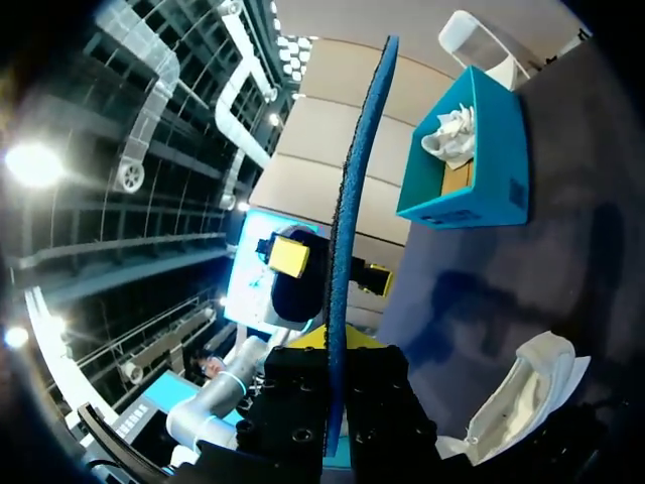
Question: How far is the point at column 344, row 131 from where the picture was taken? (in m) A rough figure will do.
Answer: ~2.1 m

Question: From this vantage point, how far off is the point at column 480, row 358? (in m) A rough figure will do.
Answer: ~0.3 m

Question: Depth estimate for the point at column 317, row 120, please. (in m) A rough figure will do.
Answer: ~2.0 m

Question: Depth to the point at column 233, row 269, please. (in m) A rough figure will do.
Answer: ~1.7 m

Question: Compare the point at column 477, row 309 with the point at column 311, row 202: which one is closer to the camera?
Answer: the point at column 477, row 309

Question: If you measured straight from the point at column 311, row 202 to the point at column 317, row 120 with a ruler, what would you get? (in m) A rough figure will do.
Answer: ~1.0 m

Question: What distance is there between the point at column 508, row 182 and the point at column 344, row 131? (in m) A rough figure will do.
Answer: ~2.2 m

